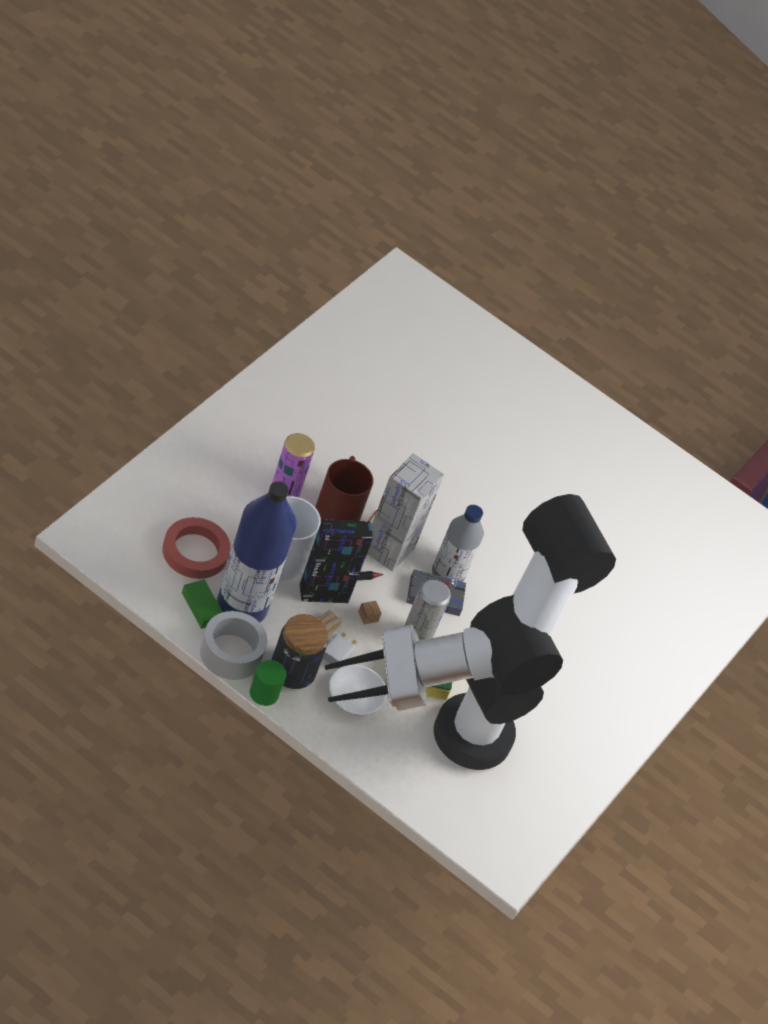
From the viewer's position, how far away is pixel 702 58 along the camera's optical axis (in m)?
6.298

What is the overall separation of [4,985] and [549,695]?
45.15 inches

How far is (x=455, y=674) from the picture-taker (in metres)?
3.305

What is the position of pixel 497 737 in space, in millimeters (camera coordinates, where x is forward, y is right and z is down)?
(3677, 185, 367)

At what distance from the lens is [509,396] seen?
4216mm

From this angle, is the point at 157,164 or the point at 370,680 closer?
the point at 370,680

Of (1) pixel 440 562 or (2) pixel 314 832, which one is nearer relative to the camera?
(1) pixel 440 562

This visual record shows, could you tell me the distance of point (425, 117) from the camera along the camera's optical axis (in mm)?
5864

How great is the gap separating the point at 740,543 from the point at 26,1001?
5.043ft

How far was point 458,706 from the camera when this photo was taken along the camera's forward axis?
12.142 ft

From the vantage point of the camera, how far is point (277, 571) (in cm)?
365.1

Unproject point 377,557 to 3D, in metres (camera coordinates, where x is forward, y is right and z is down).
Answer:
(3.889, -0.011, 0.078)

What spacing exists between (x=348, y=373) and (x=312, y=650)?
0.729 meters

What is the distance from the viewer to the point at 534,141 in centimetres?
590.6

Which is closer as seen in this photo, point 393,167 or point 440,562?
point 440,562

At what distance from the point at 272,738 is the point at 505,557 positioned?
0.825 metres

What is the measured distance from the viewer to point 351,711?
3662 mm
